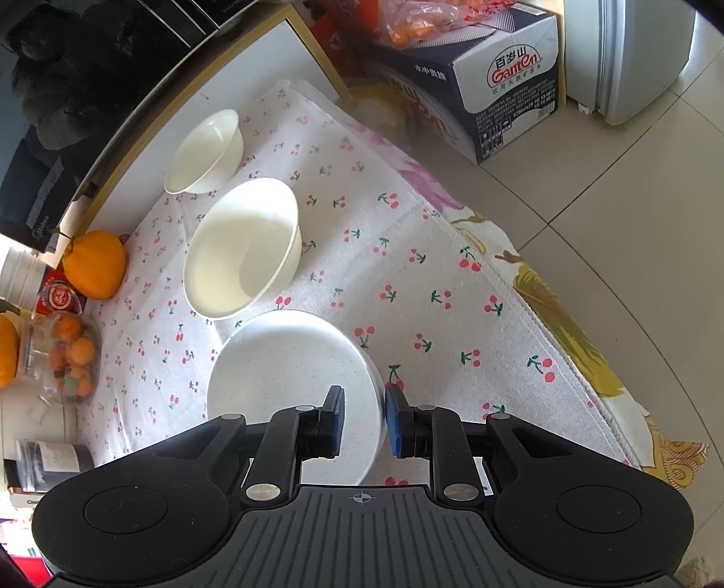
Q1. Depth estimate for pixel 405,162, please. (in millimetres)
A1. 262

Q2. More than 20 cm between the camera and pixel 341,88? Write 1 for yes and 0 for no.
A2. 1

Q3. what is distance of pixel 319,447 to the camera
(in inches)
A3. 4

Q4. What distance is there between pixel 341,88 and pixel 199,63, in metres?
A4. 0.22

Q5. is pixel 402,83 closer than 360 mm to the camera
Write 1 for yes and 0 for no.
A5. 0

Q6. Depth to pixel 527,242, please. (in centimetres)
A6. 51

